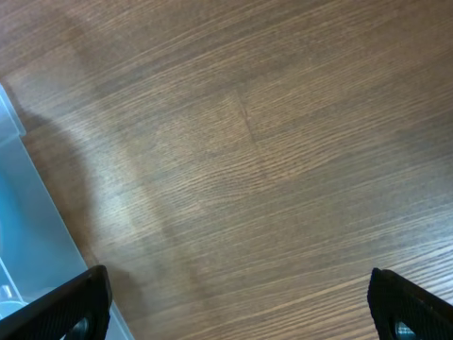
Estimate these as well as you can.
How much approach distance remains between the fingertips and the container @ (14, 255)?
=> 13.5 cm in the pointing direction.
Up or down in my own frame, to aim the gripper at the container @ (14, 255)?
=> It's down.
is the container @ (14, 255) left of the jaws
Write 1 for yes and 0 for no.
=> 1
